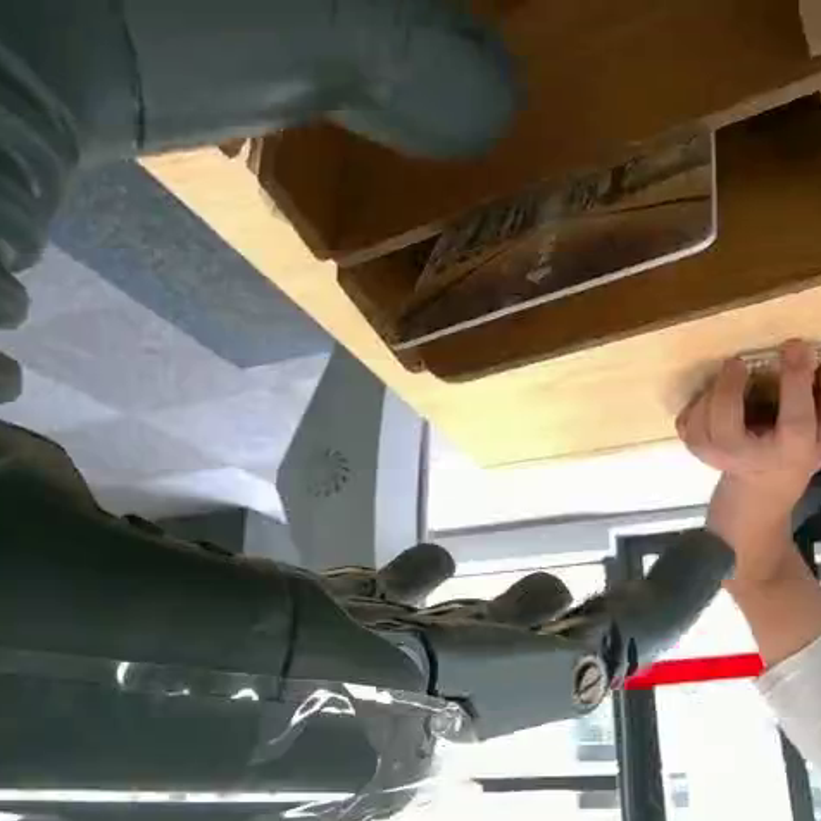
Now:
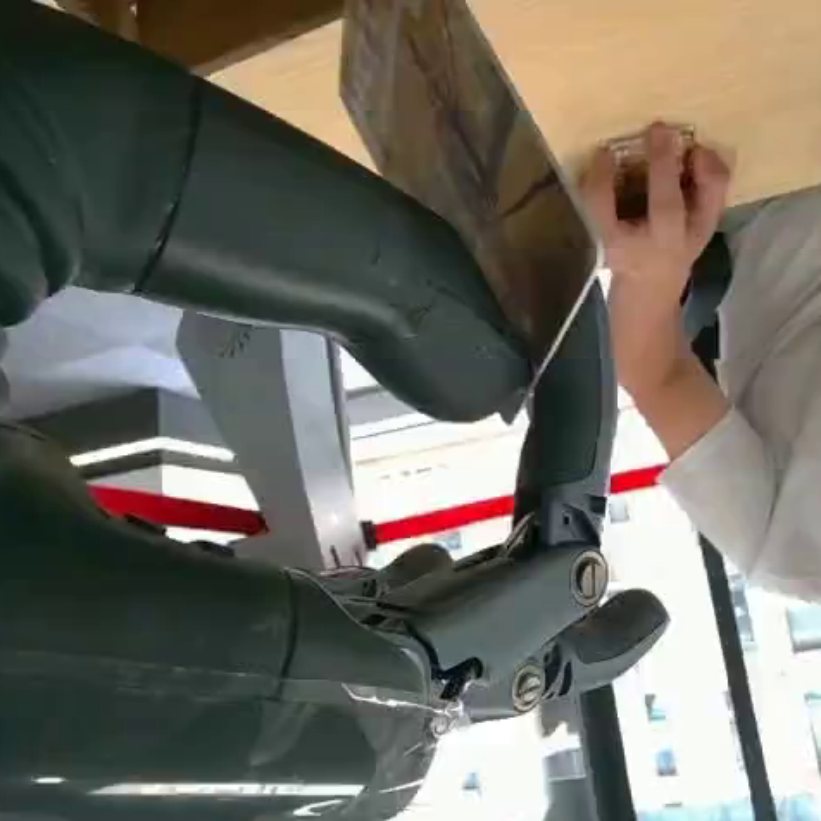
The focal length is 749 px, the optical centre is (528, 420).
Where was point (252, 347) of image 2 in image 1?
[347, 490]
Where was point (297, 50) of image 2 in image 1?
hidden
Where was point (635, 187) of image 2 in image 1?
[762, 395]
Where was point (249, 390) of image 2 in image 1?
[338, 531]
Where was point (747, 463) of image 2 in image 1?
out of view
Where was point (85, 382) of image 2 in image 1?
[182, 493]
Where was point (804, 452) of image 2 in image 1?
out of view
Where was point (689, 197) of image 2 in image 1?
[820, 411]
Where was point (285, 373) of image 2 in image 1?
[375, 518]
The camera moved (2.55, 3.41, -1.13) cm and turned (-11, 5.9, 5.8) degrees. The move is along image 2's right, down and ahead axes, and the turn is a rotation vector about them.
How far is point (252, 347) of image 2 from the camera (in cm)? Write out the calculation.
Match in image 1: (347, 490)
Lens distortion: small
Corrected for the turn = (347, 490) rotated by (11, -5.9, -5.8) degrees = (264, 368)
Shift in y = 368 − 347 = 21 px
Pixels from centre = 368 − 420 = -52 px
Depth = (focal length × move down − pixels from centre × move ahead) ÷ shift = (749 × 3.41 − (-52) × (-1.13)) ÷ 21 = (2554.09 − 58.76) ÷ 21 = 2495.33 ÷ 21 = 118.8 cm
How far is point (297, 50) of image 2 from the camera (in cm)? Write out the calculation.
Match in image 1: hidden, so can't triangulate
Depth by eye ≈ 33.7 cm
